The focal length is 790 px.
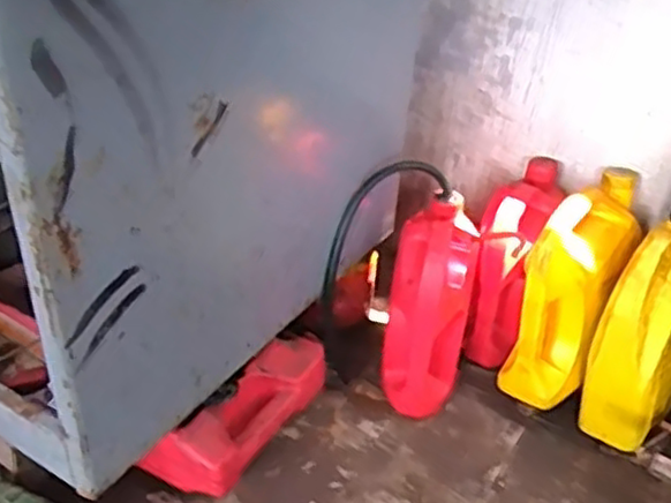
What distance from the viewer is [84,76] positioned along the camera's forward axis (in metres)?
0.603

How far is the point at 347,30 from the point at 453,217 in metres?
0.342

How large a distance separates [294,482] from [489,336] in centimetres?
39.8

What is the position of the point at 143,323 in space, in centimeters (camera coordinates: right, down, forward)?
(-19.4, 7.3, 79.0)

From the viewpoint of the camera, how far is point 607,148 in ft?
3.892

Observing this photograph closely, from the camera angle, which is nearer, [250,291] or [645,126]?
[250,291]

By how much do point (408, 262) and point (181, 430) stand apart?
0.386m

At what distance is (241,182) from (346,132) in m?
0.209

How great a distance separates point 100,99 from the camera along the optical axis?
627 mm

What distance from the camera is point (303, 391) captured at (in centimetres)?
113.5

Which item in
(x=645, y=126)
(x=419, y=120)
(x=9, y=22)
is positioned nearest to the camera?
(x=9, y=22)

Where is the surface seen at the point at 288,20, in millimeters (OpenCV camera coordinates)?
(-49, -239, 824)

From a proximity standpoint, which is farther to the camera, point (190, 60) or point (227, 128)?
point (227, 128)

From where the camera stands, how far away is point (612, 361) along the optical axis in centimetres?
108.4

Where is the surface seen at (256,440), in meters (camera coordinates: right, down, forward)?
(-0.106, 0.252, 1.048)

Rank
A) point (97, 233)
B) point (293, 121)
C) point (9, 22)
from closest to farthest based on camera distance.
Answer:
point (9, 22) → point (97, 233) → point (293, 121)

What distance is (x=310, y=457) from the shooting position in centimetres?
112.8

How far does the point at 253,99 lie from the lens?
2.659 ft

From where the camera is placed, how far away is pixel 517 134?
1.254 m

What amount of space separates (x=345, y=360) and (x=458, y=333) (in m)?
0.193

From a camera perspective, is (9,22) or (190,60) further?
(190,60)

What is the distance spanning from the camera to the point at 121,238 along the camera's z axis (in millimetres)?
717

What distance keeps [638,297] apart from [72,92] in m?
0.768
